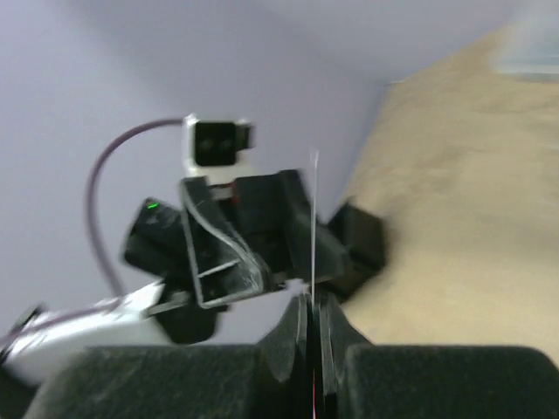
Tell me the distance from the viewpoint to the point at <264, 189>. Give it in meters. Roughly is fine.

0.33 m

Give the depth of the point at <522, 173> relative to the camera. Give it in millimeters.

391 mm

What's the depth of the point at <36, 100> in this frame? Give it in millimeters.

773 mm

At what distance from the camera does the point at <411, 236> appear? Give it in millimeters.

541 mm

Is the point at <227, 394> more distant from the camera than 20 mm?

Yes

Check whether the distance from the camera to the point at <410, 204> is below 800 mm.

Yes

